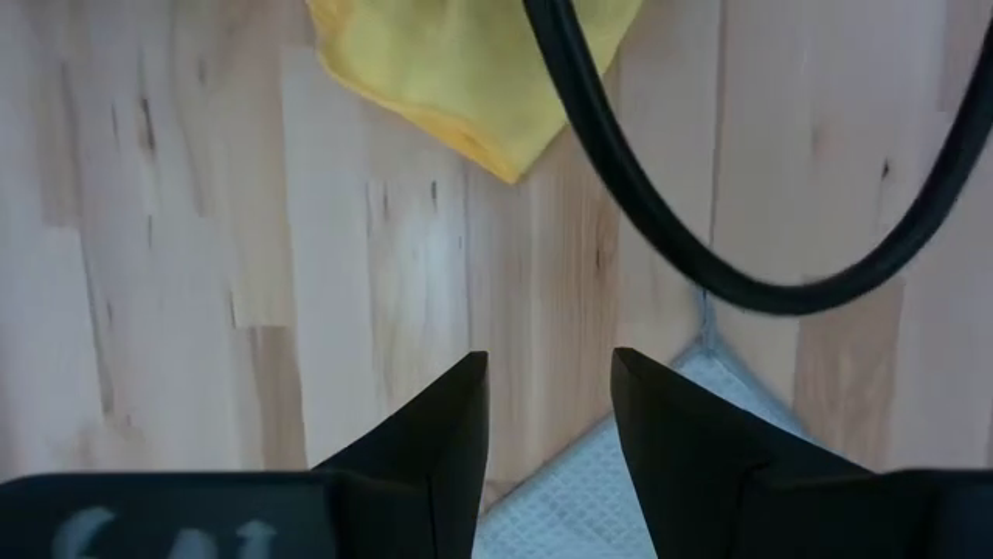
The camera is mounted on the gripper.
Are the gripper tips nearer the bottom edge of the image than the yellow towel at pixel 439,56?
Yes
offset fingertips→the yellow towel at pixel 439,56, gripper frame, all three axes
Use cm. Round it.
Left: 4 cm / up: 8 cm / forward: 16 cm
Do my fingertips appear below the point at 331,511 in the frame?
No
